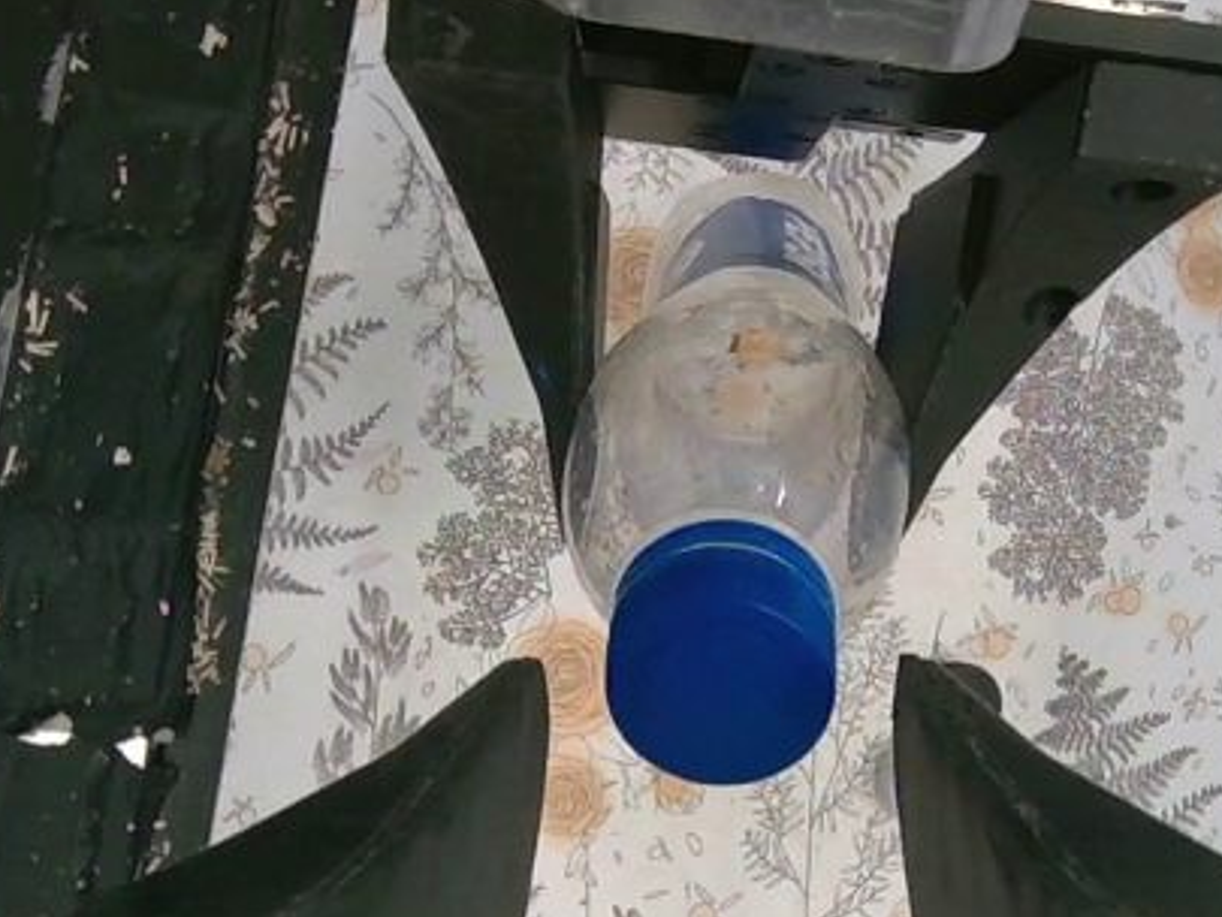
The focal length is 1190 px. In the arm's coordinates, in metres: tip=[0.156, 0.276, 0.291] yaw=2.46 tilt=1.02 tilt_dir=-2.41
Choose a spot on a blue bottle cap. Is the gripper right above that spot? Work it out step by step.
Blue bottle cap: pixel (725, 607)
Going straight down, the gripper lands at: (720, 684)
Gap right in the image: about -0.001 m
Gap up in the image: about 0.009 m
Image right, in the arm's axes = (cos(yaw), sin(yaw)) = (cos(2.46), sin(2.46)) = (-0.777, 0.630)
Image up, in the arm's axes = (-sin(yaw), cos(yaw)) = (-0.630, -0.777)
Move = gap right * image right + gap up * image up = -0.001 * (-0.777, 0.630) + 0.009 * (-0.630, -0.777) = (-0.005, -0.008) m
New position = tip + move = (0.156, 0.276) + (-0.005, -0.008) = (0.151, 0.268) m
Distance to move = sqrt((-0.005)^2 + (-0.008)^2) = 0.009 m
Lined up (within 0.02 m)? 0.009 < 0.02, so yes
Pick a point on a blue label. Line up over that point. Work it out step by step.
Blue label: pixel (752, 230)
Going straight down, the gripper lands at: (720, 684)
Gap right in the image: about 0.029 m
Gap up in the image: about 0.097 m
Image right, in the arm's axes = (cos(yaw), sin(yaw)) = (cos(2.46), sin(2.46)) = (-0.777, 0.630)
Image up, in the arm's axes = (-sin(yaw), cos(yaw)) = (-0.630, -0.777)
Move = gap right * image right + gap up * image up = 0.029 * (-0.777, 0.630) + 0.097 * (-0.630, -0.777) = (-0.084, -0.057) m
New position = tip + move = (0.156, 0.276) + (-0.084, -0.057) = (0.072, 0.219) m
Distance to move = sqrt((-0.084)^2 + (-0.057)^2) = 0.102 m
Lined up to begin with (within 0.02 m)? 0.102 >= 0.02, so no
